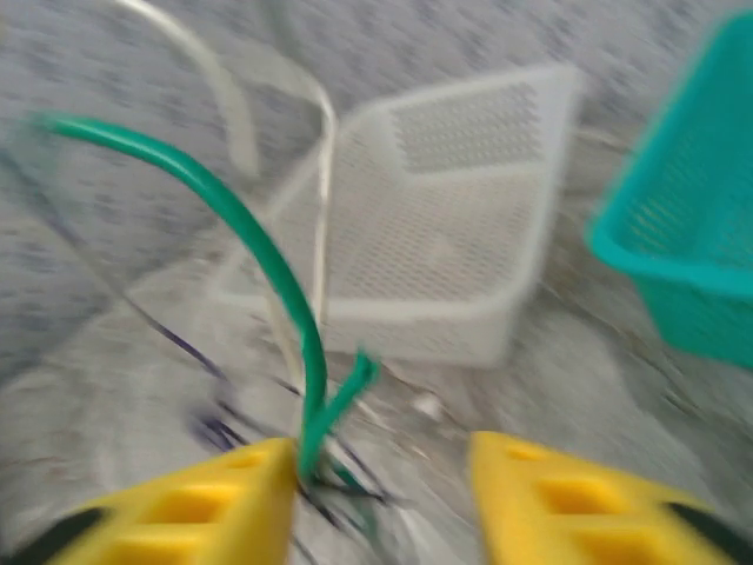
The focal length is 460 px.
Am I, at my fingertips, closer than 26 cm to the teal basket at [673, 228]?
nope
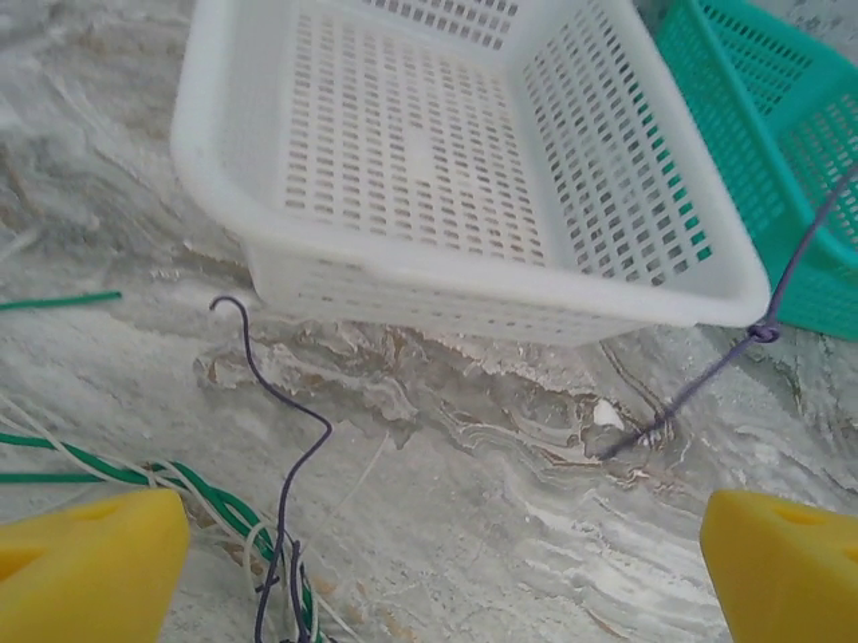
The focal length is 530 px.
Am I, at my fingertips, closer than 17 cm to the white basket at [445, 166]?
nope
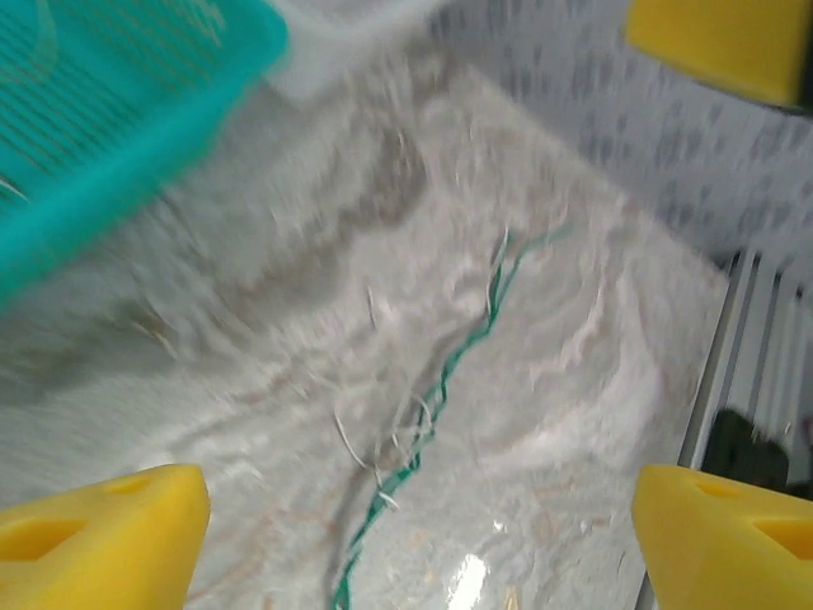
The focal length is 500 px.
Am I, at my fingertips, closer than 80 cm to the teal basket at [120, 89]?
yep
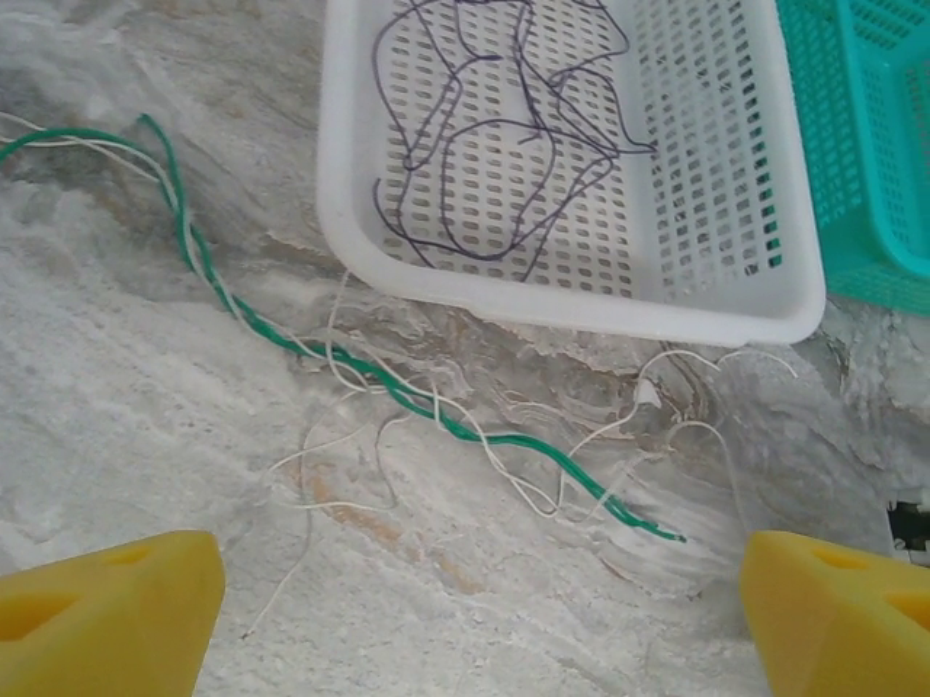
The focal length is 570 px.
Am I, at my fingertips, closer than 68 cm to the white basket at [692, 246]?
yep
